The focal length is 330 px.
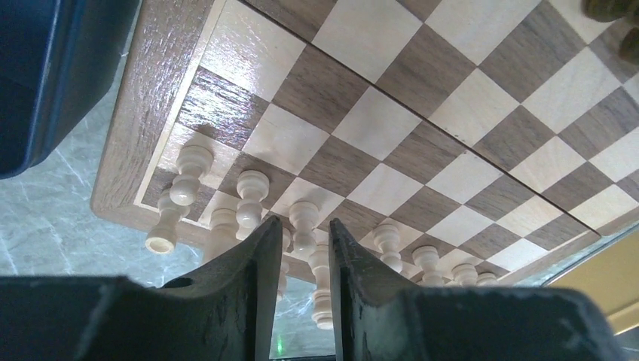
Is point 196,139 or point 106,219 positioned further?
point 106,219

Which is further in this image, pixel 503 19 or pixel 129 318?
pixel 503 19

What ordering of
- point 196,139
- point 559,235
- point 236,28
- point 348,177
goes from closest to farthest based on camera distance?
point 236,28
point 196,139
point 348,177
point 559,235

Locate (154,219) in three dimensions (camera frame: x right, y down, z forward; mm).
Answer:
(-92, 21, 181)

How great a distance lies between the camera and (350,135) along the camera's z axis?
0.488 ft

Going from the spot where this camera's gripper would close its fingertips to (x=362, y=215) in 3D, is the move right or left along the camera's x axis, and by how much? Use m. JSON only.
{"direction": "right", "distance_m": 0.031}

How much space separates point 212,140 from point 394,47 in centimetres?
8.6

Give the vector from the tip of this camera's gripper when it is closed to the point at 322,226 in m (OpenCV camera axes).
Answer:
(0.008, 0.008, 0.042)

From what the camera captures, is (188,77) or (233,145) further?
(233,145)

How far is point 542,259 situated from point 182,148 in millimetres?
246

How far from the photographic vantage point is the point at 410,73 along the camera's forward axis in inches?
5.10

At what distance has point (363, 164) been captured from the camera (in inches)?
6.33

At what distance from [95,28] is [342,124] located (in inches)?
3.78

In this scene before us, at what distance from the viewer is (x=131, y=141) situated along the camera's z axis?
14.4cm

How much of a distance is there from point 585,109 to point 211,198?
0.605 ft

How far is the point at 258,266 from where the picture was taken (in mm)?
89

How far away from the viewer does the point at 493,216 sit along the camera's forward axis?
7.62 inches

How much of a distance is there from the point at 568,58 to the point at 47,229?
311mm

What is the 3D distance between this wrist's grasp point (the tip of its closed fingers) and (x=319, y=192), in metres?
0.027

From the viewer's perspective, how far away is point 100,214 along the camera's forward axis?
17.7 centimetres

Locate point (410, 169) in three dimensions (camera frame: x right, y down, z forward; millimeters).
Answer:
(46, -7, 164)

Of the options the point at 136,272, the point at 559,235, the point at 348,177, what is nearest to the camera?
the point at 348,177

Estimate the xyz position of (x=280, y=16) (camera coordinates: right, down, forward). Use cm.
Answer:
(-1.3, -5.8, 11.3)

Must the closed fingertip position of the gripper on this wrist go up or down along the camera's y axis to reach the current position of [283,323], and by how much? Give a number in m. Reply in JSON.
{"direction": "down", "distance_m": 0.127}

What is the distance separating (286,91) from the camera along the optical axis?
0.132 m

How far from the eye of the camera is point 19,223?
0.214 m

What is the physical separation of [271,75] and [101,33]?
0.196 ft
